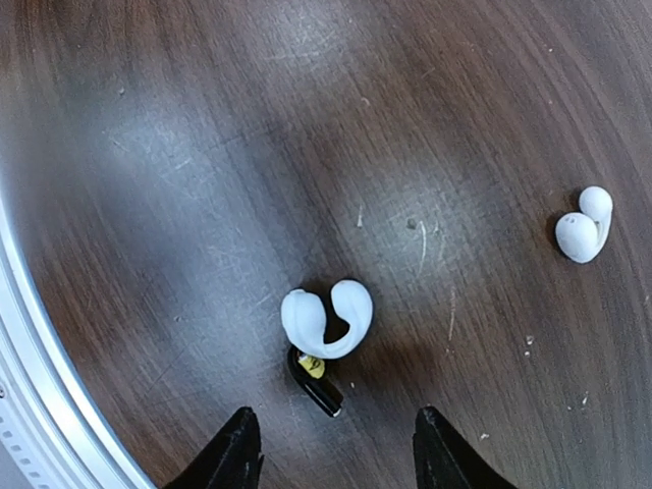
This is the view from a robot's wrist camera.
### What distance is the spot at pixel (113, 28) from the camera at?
I'd estimate 0.109 m.

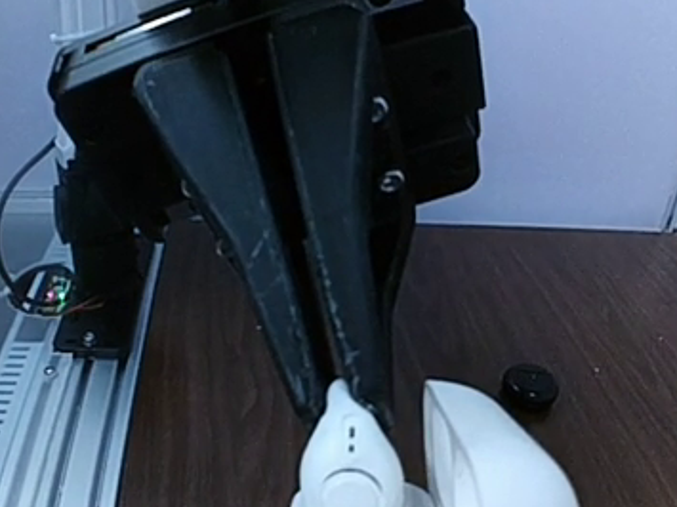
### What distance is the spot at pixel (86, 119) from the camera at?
I'd estimate 0.138 m.

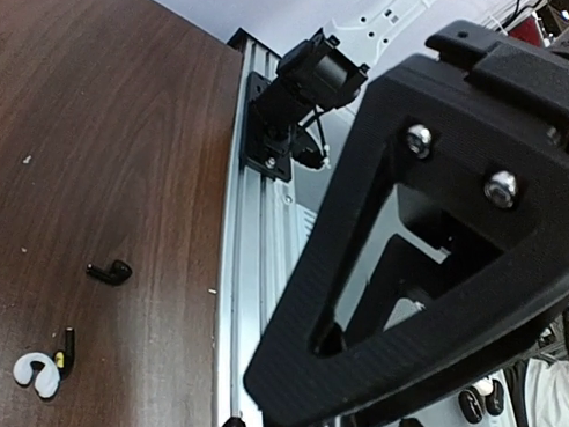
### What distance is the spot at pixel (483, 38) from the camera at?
I'd estimate 0.083 m.

